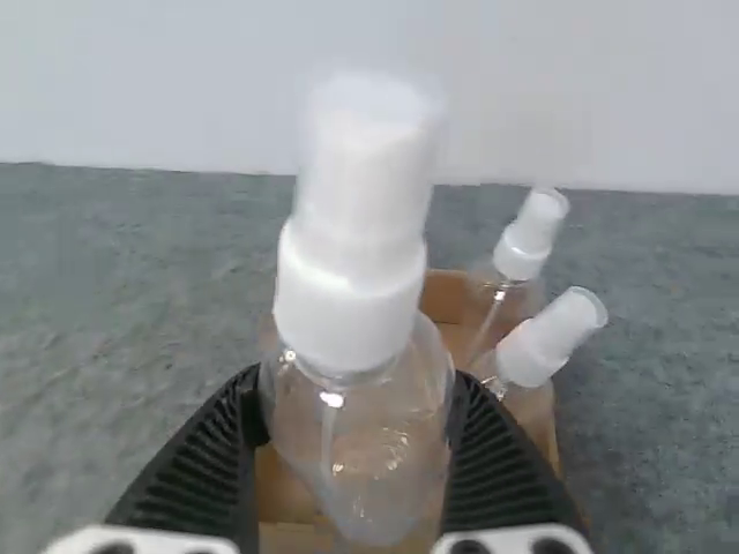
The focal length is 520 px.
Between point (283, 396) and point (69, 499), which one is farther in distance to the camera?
point (69, 499)

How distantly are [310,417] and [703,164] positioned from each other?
0.551m

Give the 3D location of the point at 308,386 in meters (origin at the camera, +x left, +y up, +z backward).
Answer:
(0.015, -0.022, -0.107)

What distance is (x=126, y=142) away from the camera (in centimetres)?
53.0

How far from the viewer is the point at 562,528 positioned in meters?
0.076

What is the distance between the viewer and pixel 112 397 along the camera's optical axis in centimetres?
34.8

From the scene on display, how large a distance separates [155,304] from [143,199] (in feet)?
0.445

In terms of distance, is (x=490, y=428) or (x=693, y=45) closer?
(x=490, y=428)

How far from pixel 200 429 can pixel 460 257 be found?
38.6cm

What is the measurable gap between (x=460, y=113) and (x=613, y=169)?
0.553 feet

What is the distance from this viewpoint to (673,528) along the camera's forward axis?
32.1 centimetres

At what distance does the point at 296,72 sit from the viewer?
1.546 ft

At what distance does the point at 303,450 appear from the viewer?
0.114 m

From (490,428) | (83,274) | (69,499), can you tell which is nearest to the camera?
(490,428)

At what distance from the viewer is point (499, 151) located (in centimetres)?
52.3

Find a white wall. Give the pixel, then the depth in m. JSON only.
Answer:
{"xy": [579, 80], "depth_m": 0.466}

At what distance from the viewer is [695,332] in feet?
1.344

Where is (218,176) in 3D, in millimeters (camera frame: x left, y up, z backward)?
(156, 99, -506)
